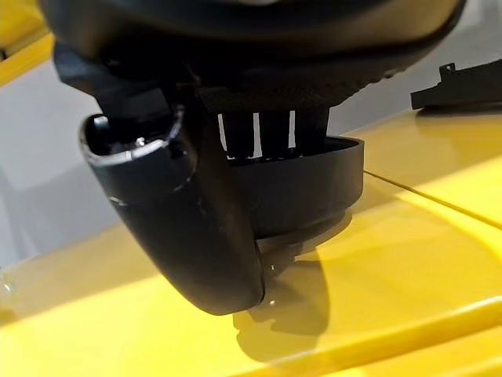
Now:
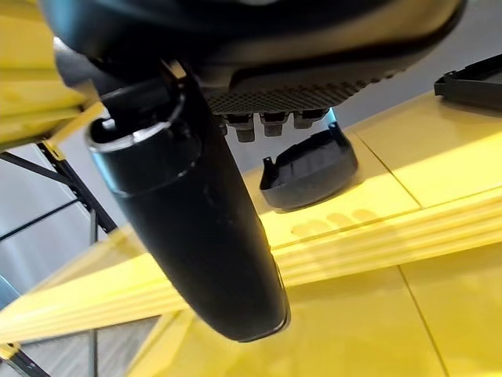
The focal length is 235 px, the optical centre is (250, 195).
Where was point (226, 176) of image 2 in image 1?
on the gripper
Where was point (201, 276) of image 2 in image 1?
on the gripper
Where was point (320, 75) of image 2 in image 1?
on the gripper
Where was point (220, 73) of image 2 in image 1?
on the gripper
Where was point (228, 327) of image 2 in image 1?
on the gripper
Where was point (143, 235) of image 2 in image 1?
on the gripper
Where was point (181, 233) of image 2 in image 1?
on the gripper
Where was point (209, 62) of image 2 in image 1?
on the gripper
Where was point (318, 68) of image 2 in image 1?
on the gripper
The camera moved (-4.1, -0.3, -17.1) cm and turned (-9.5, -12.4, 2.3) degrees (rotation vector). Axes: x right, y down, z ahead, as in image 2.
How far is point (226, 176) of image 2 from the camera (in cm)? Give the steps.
Same point in image 1: it moves with the camera, so can't triangulate
Estimated depth ≈ 6.5 cm
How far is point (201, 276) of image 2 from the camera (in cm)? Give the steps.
Same point in image 1: it moves with the camera, so can't triangulate
Estimated depth ≈ 6.9 cm
